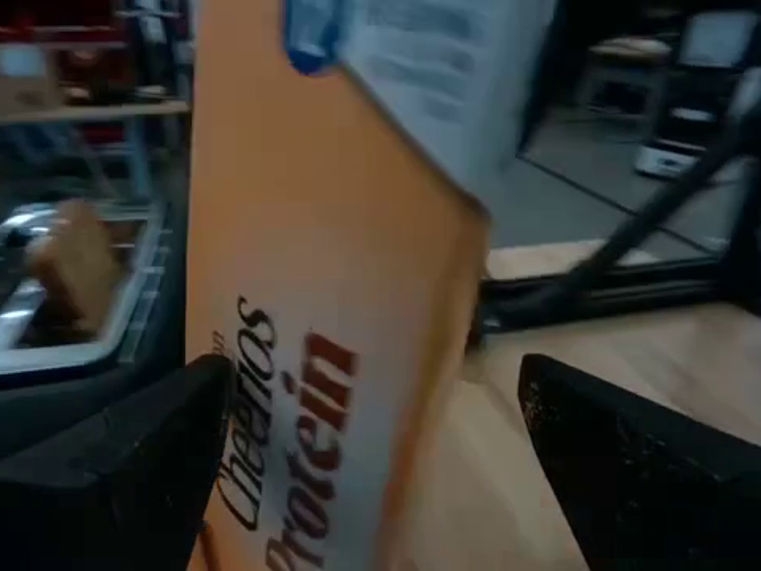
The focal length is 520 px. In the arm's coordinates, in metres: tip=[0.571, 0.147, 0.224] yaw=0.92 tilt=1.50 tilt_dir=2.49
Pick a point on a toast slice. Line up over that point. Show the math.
Toast slice: pixel (76, 260)
Spot straight below the gripper: below the image
Error right in the image ≈ -0.140 m
Error up in the image ≈ 0.140 m
Image right, in the arm's axes = (cos(yaw), sin(yaw)) = (cos(0.92), sin(0.92)) = (0.606, 0.796)
Image up, in the arm's axes = (-sin(yaw), cos(yaw)) = (-0.796, 0.606)
Move = error right × image right + error up × image up = -0.140 × (0.606, 0.796) + 0.140 × (-0.796, 0.606) = (-0.196, -0.027) m
Goal = tip + move = (0.571, 0.147) + (-0.196, -0.027) = (0.375, 0.120) m
Distance to move = √((-0.196)² + (-0.027)²) = 0.198 m
Lined up before moving (within 0.02 m)? 0.198 ≥ 0.02, so no
